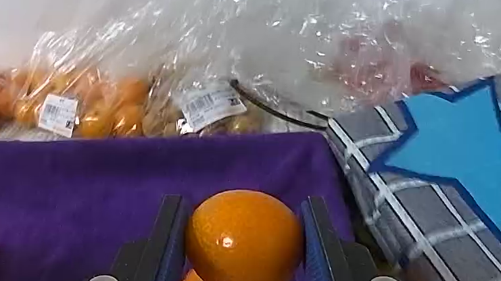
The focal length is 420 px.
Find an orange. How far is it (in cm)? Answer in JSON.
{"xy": [245, 240], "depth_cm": 10.1}
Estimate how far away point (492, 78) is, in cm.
33.1
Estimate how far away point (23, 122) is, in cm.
41.7
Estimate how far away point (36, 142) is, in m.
0.336
